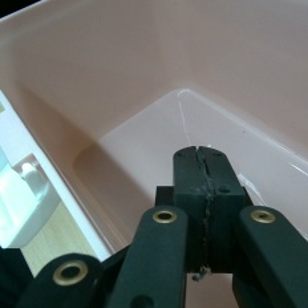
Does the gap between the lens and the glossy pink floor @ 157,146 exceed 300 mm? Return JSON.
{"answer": false}

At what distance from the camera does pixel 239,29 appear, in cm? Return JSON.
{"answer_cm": 19.7}

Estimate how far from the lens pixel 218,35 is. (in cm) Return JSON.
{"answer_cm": 21.7}

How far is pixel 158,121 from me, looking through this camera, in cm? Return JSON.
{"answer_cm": 27.9}

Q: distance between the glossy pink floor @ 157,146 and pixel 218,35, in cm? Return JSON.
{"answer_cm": 10.5}

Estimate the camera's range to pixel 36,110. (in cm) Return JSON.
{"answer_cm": 21.9}

